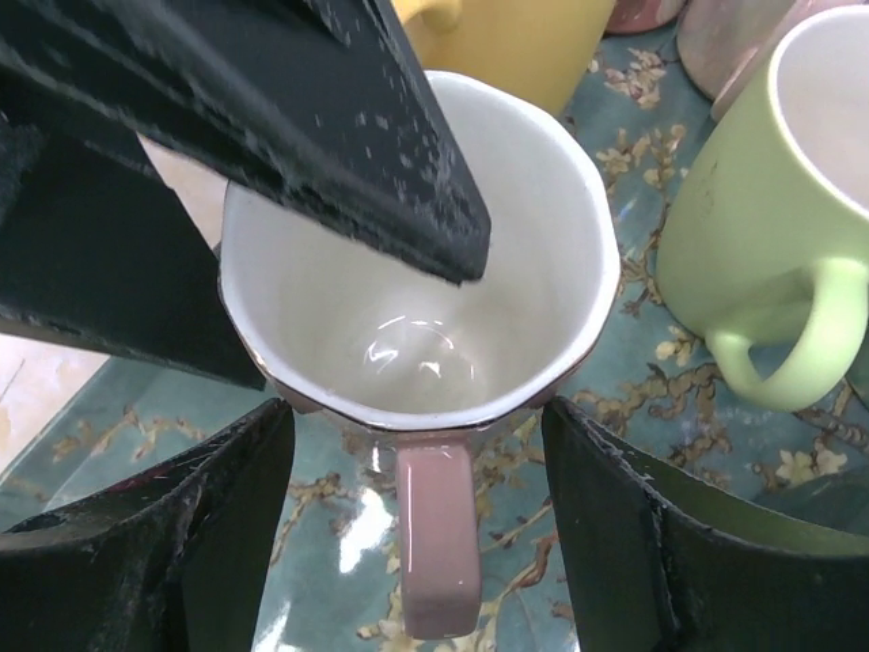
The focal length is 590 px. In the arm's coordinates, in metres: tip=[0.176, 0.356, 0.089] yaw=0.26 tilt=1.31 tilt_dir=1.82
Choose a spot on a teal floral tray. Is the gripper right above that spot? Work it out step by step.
Teal floral tray: at (143, 413)
Spot straight below the gripper: (417, 410)
Error right in the picture ≈ -0.098 m
Error up in the picture ≈ 0.019 m
Picture right, in the arm's axes = (cos(yaw), sin(yaw)) = (cos(0.26), sin(0.26)) = (0.966, 0.257)
Picture up, in the arm's axes = (-sin(yaw), cos(yaw)) = (-0.257, 0.966)
Move = error right × picture right + error up × picture up = -0.098 × (0.966, 0.257) + 0.019 × (-0.257, 0.966) = (-0.100, -0.007) m
Target = tip + move = (0.176, 0.356) + (-0.100, -0.007) = (0.076, 0.349) m
Distance to move = √((-0.100)² + (-0.007)²) = 0.100 m
Lined up (within 0.02 m)? 0.100 ≥ 0.02, so no
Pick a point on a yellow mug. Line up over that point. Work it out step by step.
Yellow mug: at (519, 44)
Spot straight below the gripper: (417, 410)
Error right in the picture ≈ 0.032 m
Error up in the picture ≈ 0.122 m
Picture right, in the arm's axes = (cos(yaw), sin(yaw)) = (cos(0.26), sin(0.26)) = (0.966, 0.257)
Picture up, in the arm's axes = (-sin(yaw), cos(yaw)) = (-0.257, 0.966)
Move = error right × picture right + error up × picture up = 0.032 × (0.966, 0.257) + 0.122 × (-0.257, 0.966) = (0.000, 0.126) m
Target = tip + move = (0.176, 0.356) + (0.000, 0.126) = (0.176, 0.482) m
Distance to move = √(0.000² + 0.126²) = 0.126 m
Already lined up (within 0.02 m)? 0.126 ≥ 0.02, so no
